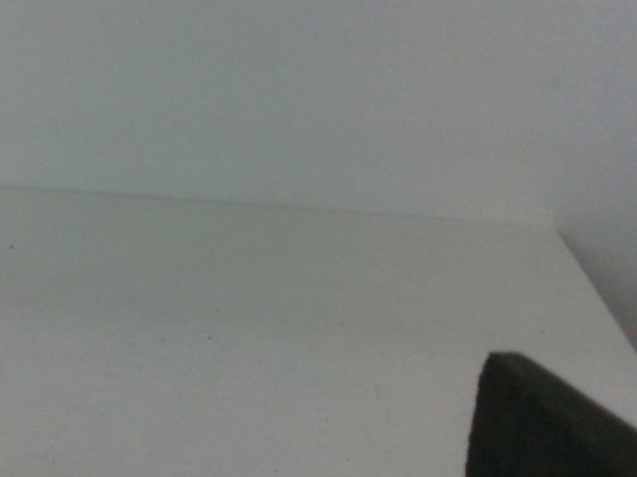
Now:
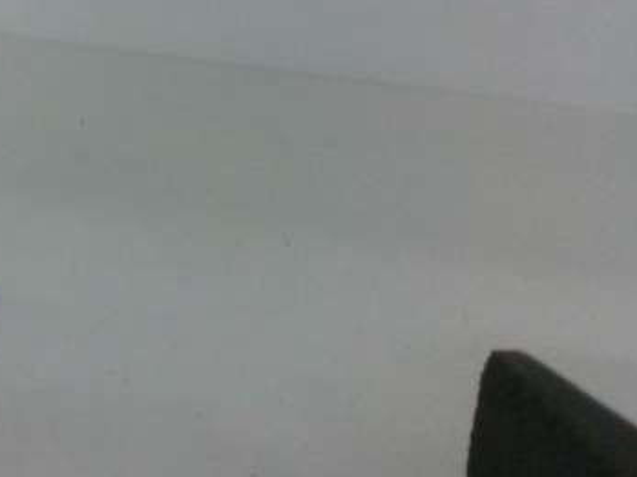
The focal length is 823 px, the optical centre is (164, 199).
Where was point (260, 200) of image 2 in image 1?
[182, 303]
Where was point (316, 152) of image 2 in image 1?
[234, 263]
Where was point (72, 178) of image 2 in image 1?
[1, 293]
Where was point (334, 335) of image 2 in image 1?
[257, 413]
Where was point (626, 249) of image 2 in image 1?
[522, 330]
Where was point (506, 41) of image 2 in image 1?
[397, 162]
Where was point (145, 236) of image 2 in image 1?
[72, 338]
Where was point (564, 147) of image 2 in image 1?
[459, 251]
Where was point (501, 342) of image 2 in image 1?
[413, 411]
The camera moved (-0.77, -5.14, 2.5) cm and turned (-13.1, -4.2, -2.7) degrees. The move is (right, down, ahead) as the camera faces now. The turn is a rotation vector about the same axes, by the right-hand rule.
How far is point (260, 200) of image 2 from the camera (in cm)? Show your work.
Match in image 1: (182, 303)
Lens distortion: small
Without the rotation = (182, 303) rotated by (13.1, 4.2, 2.7) degrees = (242, 116)
Disparity in y = 116 - 200 = -84 px
Pixels from centre = 116 - 199 = -83 px
Depth = (focal length × move down - pixels from centre × move ahead) / disparity = (823 × (-5.14) - (-83) × 2.5) / (-84) = (-4230.22 - (-207.5)) / (-84) = -4022.72 / (-84) = 47.9 cm
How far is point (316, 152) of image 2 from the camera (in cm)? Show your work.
Match in image 1: (234, 263)
Lens distortion: small
Without the rotation = (234, 263) rotated by (13.1, 4.2, 2.7) degrees = (298, 78)
Disparity in y = 78 - 152 = -74 px
Pixels from centre = 78 - 199 = -121 px
Depth = (focal length × move down - pixels from centre × move ahead) / disparity = (823 × (-5.14) - (-121) × 2.5) / (-74) = (-4230.22 - (-302.5)) / (-74) = -3927.72 / (-74) = 53.1 cm
